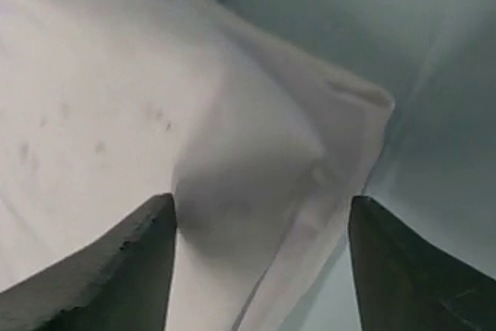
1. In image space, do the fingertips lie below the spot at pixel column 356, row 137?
Yes
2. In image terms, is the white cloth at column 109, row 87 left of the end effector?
Yes
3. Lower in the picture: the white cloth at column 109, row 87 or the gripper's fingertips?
The gripper's fingertips
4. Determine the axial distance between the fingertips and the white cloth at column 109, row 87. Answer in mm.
41
